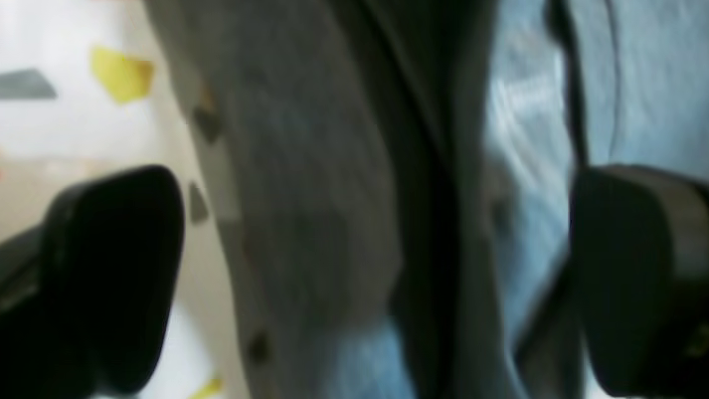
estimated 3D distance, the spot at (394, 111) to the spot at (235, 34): 1.5 in
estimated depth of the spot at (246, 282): 4.8 in
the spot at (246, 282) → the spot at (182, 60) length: 2.0 in
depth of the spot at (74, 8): 4.3 in
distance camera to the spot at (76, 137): 4.3 in
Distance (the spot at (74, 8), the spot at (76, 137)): 1.0 in
